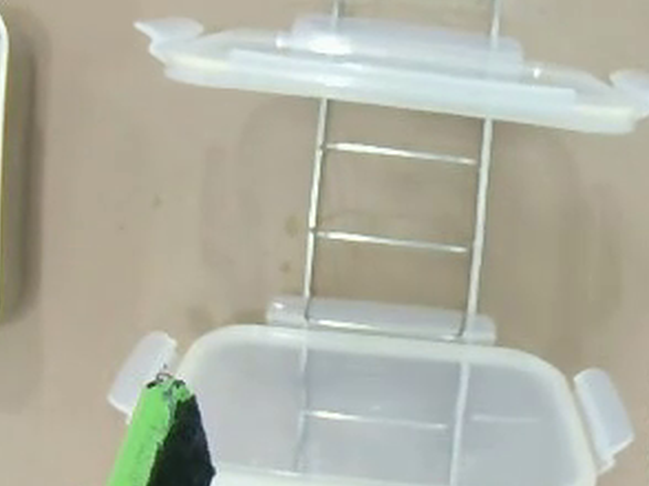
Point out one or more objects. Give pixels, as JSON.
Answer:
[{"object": "wire rack", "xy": [407, 197]}]

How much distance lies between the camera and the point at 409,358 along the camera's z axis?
0.41 meters

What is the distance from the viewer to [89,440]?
461 mm

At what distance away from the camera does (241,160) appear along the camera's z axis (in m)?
0.45

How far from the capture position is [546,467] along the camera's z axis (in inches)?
12.16

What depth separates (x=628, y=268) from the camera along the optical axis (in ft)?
1.39

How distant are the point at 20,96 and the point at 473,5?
27.4 centimetres

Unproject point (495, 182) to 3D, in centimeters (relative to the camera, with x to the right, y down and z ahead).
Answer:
(9.3, -3.3, 43.0)

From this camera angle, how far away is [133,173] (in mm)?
453

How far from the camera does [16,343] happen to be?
465 millimetres

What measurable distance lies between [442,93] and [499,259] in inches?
6.03

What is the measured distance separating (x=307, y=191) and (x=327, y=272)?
0.151 ft

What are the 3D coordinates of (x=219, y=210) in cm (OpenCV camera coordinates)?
(-5.9, -1.8, 44.8)

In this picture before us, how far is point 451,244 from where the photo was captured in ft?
1.42

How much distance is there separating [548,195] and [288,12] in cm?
17.9
